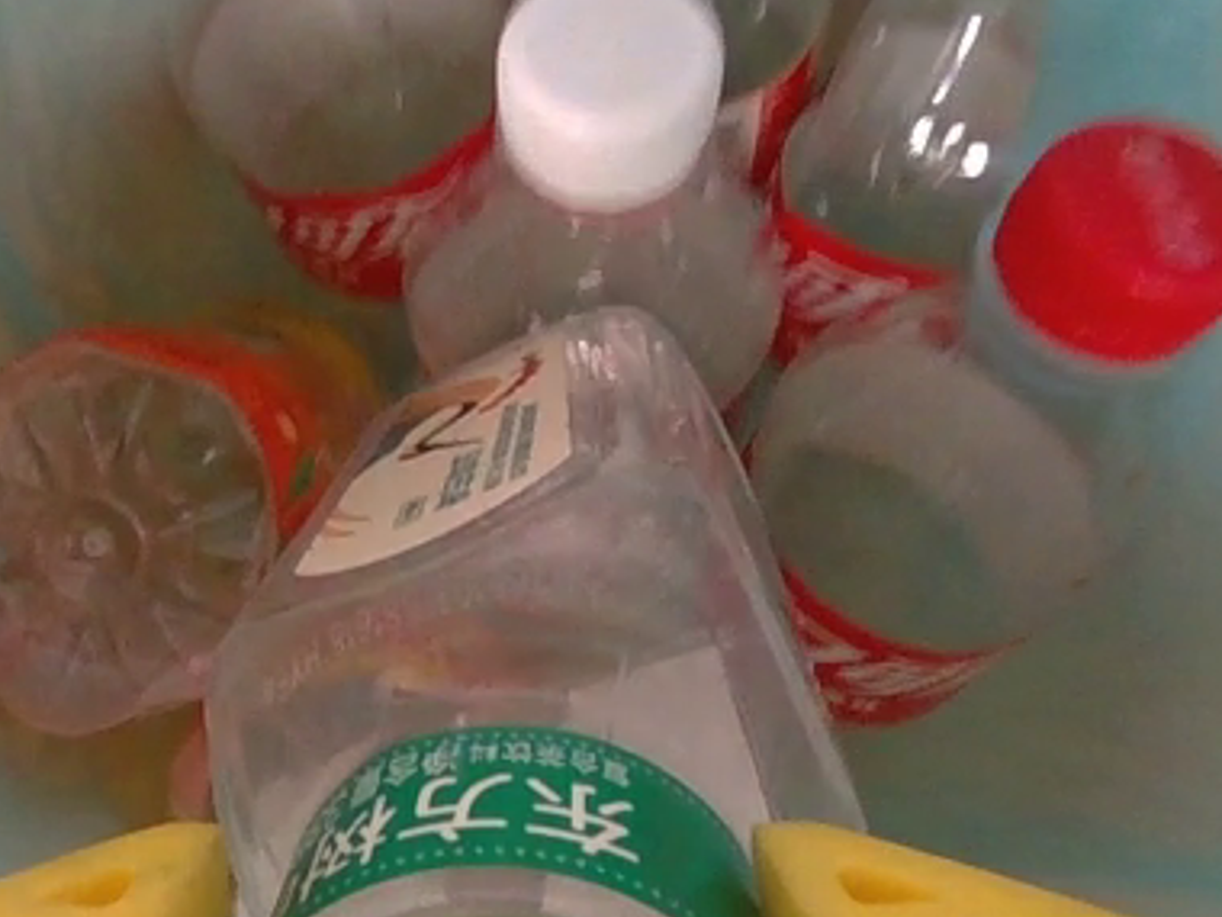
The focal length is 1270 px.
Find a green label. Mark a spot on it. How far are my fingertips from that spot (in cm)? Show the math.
Where the fingertips would meet: at (453, 884), depth: about 9.3 cm
Green label: at (512, 796), depth: about 8.5 cm
Ahead = object depth - fingertip depth = 8.5 - 9.3 = -0.8 cm
Right of the fingertips: about 0.4 cm
Down from the fingertips: about -0.9 cm
Distance = sqrt(ahead^2 + right^2 + down^2) = sqrt((-0.8)^2 + 0.4^2 + (-0.9)^2) = 1.3 cm
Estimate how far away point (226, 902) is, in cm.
9.3
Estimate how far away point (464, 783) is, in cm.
8.7
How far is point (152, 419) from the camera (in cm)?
19.3
